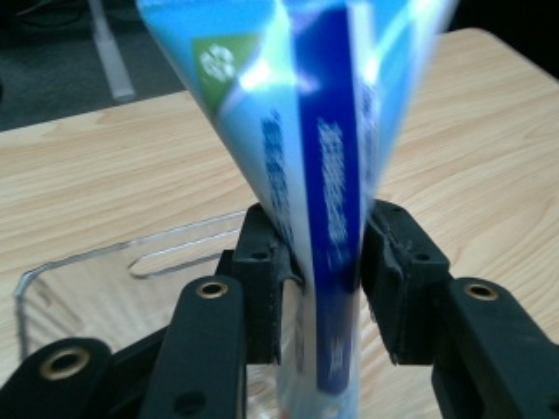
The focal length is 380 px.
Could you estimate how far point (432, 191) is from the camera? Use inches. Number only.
12
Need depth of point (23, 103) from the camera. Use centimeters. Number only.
119
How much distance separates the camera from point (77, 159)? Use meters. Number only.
0.28
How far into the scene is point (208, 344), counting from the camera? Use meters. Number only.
0.06
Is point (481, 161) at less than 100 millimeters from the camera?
no
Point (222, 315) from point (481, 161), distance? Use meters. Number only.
0.33
